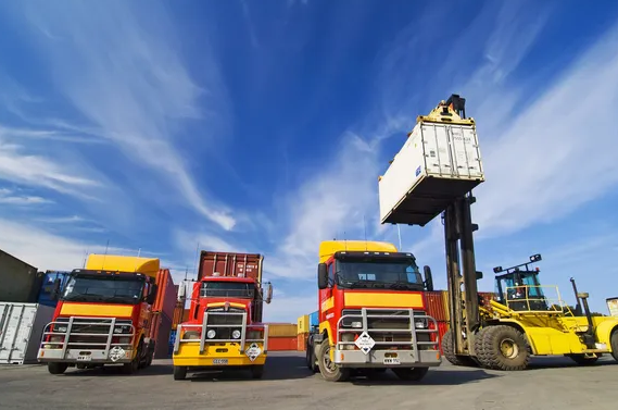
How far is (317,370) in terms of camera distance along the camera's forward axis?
11.6 metres

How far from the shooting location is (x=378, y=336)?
7.75 metres

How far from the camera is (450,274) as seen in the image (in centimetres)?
1330

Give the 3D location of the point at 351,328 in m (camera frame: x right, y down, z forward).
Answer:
(0.92, 2.67, 7.67)

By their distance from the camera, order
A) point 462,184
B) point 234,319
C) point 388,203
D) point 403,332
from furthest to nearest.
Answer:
point 388,203 → point 462,184 → point 234,319 → point 403,332

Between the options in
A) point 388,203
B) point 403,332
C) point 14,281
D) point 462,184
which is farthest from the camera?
point 14,281

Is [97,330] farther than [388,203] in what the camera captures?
No

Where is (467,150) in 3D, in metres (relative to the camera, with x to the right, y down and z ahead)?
(5.30, -1.81, 11.84)

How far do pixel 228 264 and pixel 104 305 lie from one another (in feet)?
16.6

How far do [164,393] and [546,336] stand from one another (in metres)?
11.6

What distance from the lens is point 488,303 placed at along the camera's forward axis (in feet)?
47.7

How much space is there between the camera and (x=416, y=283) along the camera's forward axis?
8572 mm

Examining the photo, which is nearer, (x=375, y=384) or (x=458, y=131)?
(x=375, y=384)

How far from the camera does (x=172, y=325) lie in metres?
25.3

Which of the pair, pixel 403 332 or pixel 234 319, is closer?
pixel 403 332

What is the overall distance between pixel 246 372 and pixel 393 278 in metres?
6.23

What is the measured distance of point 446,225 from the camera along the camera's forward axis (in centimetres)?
1377

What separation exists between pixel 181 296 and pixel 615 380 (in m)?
11.2

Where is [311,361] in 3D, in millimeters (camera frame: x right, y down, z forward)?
(81, 5290, 12045)

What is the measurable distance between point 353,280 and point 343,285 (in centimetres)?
29

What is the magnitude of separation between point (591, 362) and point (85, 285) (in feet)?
57.2

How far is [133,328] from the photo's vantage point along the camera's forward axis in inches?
392

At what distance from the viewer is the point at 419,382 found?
839cm
